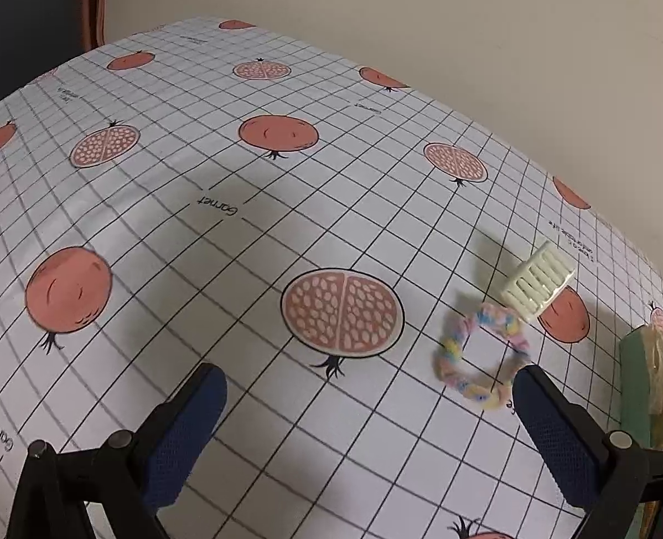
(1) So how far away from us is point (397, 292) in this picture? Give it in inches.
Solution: Depth: 8.4 inches.
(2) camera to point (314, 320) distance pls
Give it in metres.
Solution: 0.193 metres from the camera.
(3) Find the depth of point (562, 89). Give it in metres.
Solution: Maybe 0.317 metres.
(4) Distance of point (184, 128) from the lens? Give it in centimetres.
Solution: Looks like 27.2 centimetres.
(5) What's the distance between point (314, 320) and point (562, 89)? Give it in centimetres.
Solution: ~41.8 centimetres
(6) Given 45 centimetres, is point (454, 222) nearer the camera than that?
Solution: Yes
